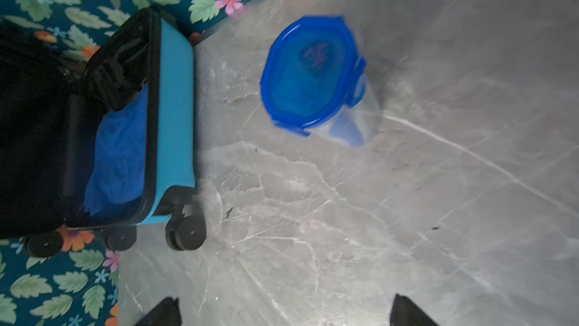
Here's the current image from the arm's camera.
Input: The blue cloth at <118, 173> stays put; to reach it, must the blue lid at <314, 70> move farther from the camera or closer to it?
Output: farther
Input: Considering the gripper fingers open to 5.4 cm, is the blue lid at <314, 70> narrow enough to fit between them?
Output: no
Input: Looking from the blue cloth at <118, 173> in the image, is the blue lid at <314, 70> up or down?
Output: up
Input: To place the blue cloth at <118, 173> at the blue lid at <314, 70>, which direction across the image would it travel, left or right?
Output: right
